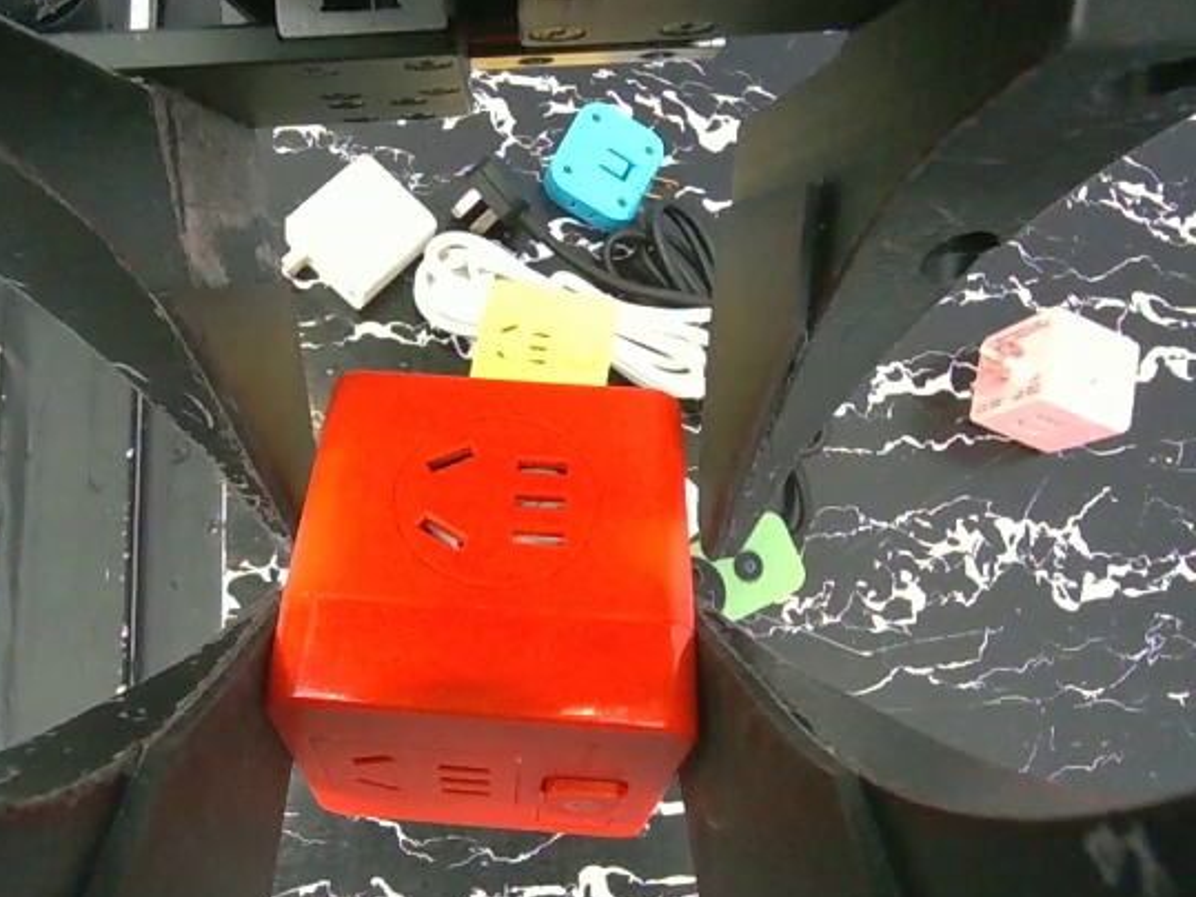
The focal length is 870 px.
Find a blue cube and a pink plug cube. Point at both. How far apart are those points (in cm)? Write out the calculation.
Blue cube: at (606, 163), depth ≈ 49.4 cm
Pink plug cube: at (1055, 385), depth ≈ 48.4 cm
Difference in the image plane ≈ 28.2 cm
Depth difference = 49.4 - 48.4 = 1.0 cm
Distance = √(difference in the image plane² + depth difference²) = √(28.2² + 1.0²) = 28.2 cm
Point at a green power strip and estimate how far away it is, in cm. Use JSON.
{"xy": [764, 573], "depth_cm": 45.2}
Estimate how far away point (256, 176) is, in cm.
14.2
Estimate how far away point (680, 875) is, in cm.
44.2
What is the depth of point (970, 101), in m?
0.072
